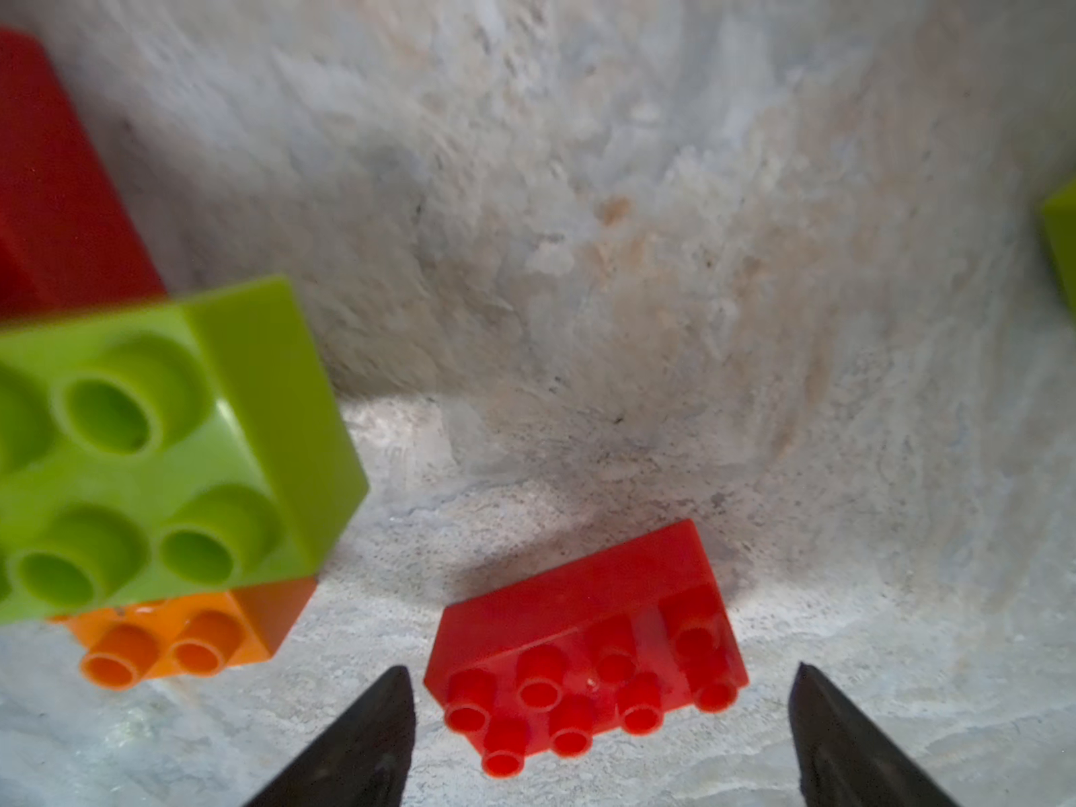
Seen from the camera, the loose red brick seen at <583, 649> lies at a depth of 9.2 cm.
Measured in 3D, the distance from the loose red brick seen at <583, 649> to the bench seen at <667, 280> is 6.9 cm.
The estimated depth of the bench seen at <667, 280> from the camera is 8.1 cm.
